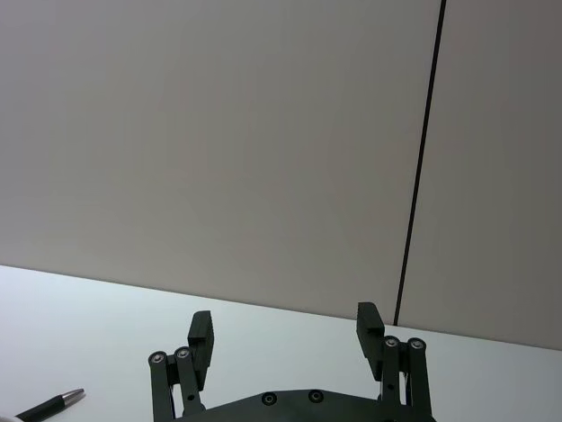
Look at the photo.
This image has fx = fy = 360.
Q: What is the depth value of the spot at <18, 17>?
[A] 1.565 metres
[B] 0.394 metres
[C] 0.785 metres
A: B
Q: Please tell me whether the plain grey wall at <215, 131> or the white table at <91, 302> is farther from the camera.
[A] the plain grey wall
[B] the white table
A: B
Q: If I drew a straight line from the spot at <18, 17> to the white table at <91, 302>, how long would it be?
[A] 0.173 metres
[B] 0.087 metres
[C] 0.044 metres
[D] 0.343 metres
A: D
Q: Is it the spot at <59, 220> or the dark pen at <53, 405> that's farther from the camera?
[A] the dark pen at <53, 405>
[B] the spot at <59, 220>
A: B
